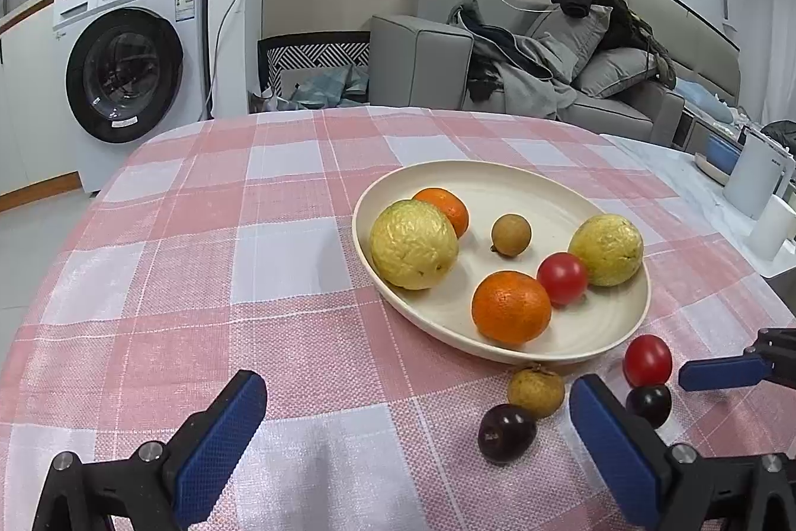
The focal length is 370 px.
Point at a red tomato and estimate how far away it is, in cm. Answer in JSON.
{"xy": [563, 275], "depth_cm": 23.6}
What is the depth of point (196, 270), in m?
0.239
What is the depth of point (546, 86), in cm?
131.2
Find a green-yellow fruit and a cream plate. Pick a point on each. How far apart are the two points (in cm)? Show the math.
Green-yellow fruit: at (415, 248), depth ≈ 21.5 cm
Cream plate: at (593, 326), depth ≈ 23.8 cm
Gap in the image plane ≈ 13.8 cm
Depth gap = 23.8 - 21.5 = 2.3 cm
Straight-line distance = √(gap in the image plane² + depth gap²) = √(13.8² + 2.3²) = 14.0 cm
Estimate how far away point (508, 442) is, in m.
0.155
